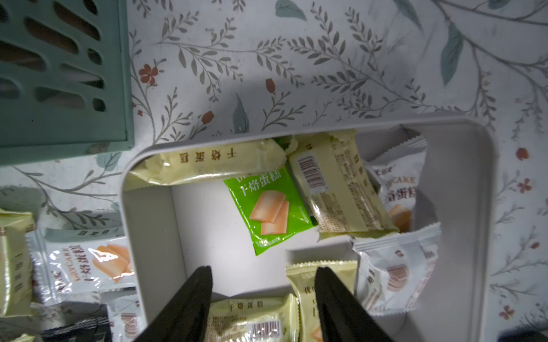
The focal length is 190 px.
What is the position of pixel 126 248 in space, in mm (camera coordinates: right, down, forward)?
(-99, 54, 137)

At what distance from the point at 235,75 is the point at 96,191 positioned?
0.432 ft

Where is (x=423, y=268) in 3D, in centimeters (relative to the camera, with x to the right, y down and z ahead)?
(10.2, 6.1, 12.4)

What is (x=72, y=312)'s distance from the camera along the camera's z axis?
157mm

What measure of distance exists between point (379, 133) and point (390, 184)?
3.8cm

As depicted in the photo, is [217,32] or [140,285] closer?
[140,285]

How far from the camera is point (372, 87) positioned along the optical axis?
143mm

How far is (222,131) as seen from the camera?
0.141 metres

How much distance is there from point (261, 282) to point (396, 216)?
113mm

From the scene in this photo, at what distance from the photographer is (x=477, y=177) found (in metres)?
0.103

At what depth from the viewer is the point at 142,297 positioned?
0.318 feet

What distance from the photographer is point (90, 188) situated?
5.64 inches

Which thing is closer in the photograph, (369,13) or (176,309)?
(176,309)

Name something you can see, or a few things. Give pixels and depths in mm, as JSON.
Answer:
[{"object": "storage box", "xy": [463, 207], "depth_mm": 112}]

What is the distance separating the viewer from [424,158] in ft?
0.428

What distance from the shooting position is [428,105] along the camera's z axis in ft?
0.483

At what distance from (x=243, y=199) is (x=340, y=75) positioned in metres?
0.109

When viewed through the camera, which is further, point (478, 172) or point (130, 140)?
point (130, 140)
